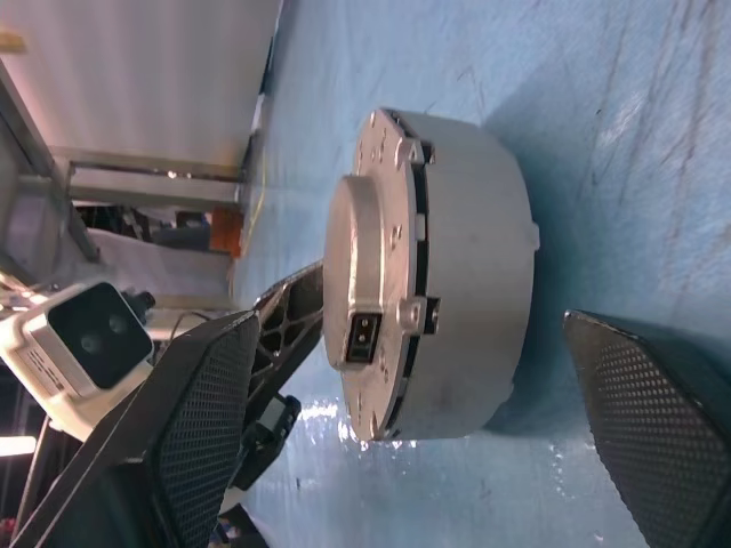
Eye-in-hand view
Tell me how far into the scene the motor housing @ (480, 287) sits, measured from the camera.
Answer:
Looks like 9.6 cm.
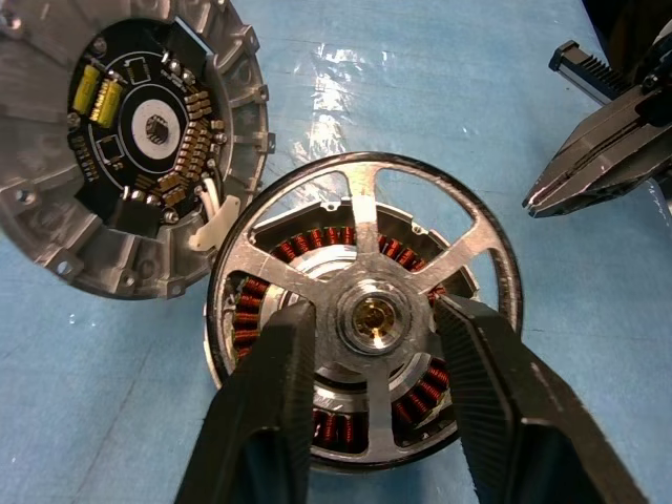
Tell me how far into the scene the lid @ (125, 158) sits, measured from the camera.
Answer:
Looks like 10.9 cm.
